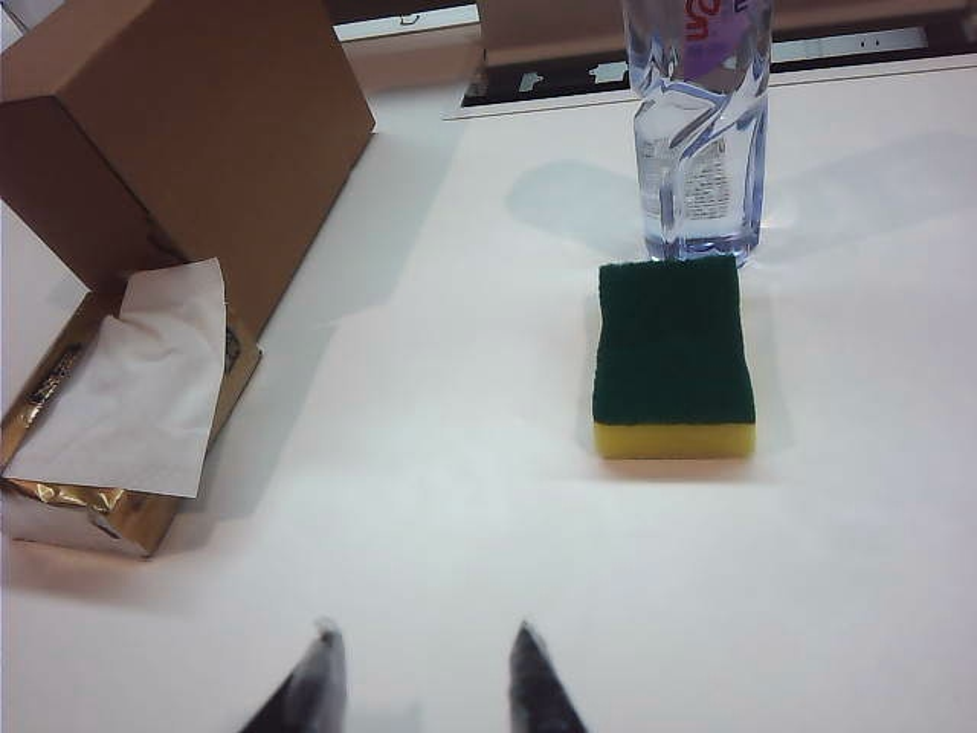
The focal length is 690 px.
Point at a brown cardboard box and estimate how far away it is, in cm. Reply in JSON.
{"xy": [199, 138], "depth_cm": 38.6}
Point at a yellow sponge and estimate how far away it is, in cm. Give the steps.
Pixel: (673, 359)
Edge pixels: (596, 358), (745, 358)
Size in the image = 745 - 596 = 149 px
Physical size ≈ 6.7 cm
Depth = focal length · physical size / size in the image = 690 · 6.7 / 149 = 31.0 cm
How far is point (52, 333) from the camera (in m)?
0.499
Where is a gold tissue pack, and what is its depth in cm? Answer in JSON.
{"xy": [130, 413], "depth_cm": 34.2}
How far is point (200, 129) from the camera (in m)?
0.387
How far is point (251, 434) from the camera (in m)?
0.391
